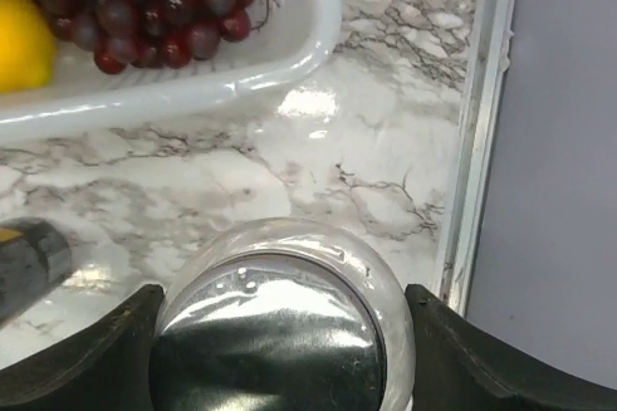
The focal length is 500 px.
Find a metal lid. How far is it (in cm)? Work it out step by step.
Position in the image: (269, 355)
Endpoints: (150, 374), (385, 374)
Apparent size = 385 - 150 = 235 px
Actual size: about 5.6 cm
Depth = focal length * actual size / apparent size = 500 * 5.6 / 235 = 11.9 cm
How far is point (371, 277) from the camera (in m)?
0.130
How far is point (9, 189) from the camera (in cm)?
33.6
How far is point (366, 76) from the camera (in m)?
0.360
